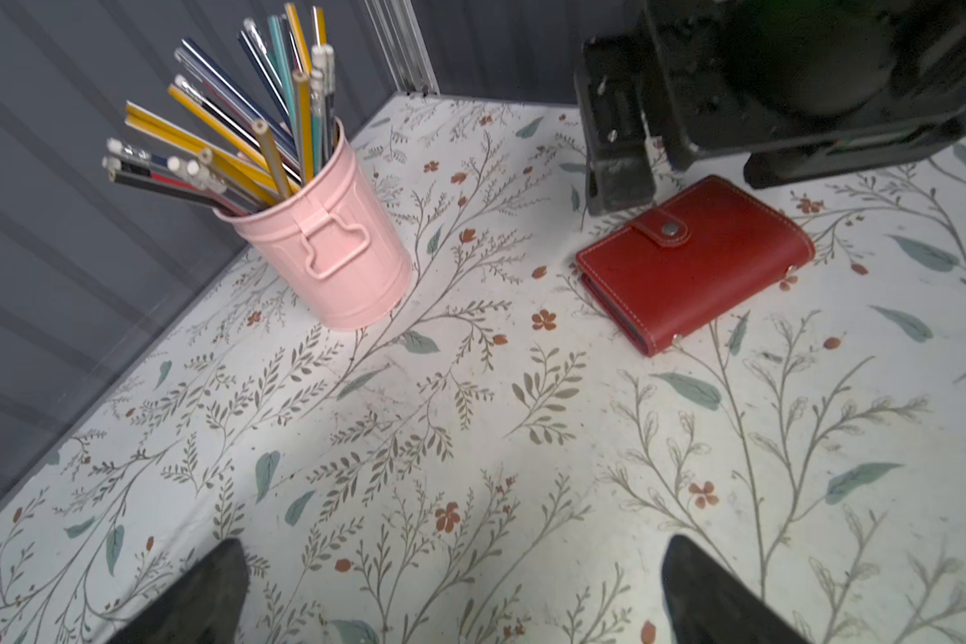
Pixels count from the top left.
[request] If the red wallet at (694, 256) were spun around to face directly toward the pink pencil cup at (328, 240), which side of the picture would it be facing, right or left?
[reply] left
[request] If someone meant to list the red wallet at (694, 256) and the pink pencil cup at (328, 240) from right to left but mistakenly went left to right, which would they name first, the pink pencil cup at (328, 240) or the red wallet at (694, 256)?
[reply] the pink pencil cup
